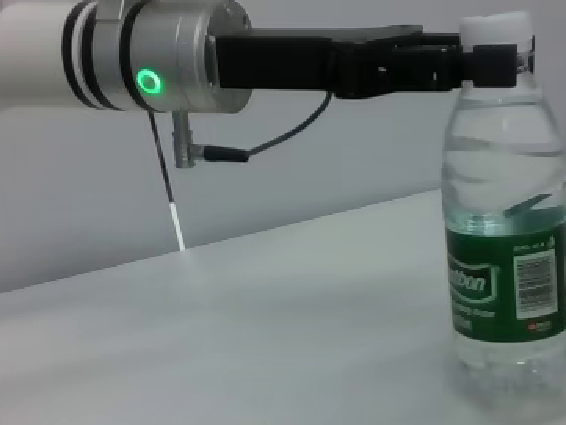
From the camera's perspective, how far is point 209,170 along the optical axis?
85.9 cm

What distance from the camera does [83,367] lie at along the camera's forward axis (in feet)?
2.082

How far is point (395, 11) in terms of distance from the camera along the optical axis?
852mm

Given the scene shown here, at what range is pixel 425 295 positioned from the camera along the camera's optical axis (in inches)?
25.60

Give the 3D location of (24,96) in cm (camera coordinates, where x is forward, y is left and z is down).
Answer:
(54.8, 14.3, -6.4)

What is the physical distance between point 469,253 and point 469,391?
9.5cm

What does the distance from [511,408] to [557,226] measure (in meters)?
0.102

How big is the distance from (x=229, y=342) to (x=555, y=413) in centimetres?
24.0

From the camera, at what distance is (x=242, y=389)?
0.560 metres

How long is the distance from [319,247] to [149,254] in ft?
0.545

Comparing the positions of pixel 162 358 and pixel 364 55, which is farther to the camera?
pixel 162 358

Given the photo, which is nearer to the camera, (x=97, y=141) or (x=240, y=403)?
(x=240, y=403)

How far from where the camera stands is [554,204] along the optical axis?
0.436 m

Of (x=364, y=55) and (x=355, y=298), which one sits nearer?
(x=364, y=55)

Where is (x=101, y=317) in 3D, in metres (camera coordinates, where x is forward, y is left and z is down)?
(0.724, 0.136, 0.079)

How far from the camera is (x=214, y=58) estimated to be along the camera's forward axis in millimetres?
499

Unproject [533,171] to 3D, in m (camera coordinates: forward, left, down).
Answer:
(0.431, -0.115, -0.019)

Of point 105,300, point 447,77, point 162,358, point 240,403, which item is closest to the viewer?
point 447,77

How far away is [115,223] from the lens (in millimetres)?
854

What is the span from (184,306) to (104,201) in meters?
0.174

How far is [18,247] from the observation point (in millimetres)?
840

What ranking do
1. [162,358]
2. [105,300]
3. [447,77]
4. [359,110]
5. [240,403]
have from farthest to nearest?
[359,110]
[105,300]
[162,358]
[240,403]
[447,77]

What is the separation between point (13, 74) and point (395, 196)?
449mm
